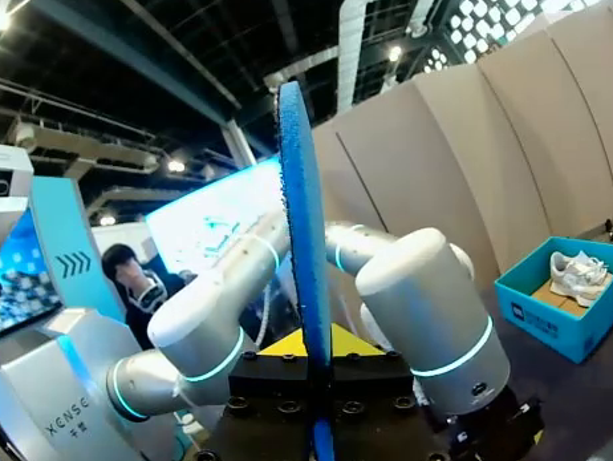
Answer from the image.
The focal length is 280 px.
Question: Give me the range from the camera to the spot at column 504, row 172. (Unit: meters) Use a full sentence.
Answer: In camera coordinates, the spot at column 504, row 172 has a depth of 1.72 m.

Question: Could you check which is nearer to the camera, the spot at column 484, row 368 or the spot at column 336, row 162? Use a full sentence.
Answer: Weighing the spot at column 484, row 368 against the spot at column 336, row 162 for camera distance, the nearer is the spot at column 484, row 368.

Question: How far is the spot at column 104, row 239 from me, looking through this camera, in meters? Use a full sentence.
Answer: The depth at the spot at column 104, row 239 is 2.65 m.

Question: How far off is the spot at column 506, row 161 from whoever took this picture, in meters? Use a full sentence.
Answer: As far as I can tell, the spot at column 506, row 161 is 1.72 m from the camera.

Question: Camera-to-spot at column 206, row 173 range, in meters? Use a full sentence.
Answer: The distance between the lens and the spot at column 206, row 173 is 6.21 m.

Question: Depth reading at the spot at column 277, row 322, in meters? Use a full sentence.
Answer: The camera sees the spot at column 277, row 322 at a depth of 2.29 m.

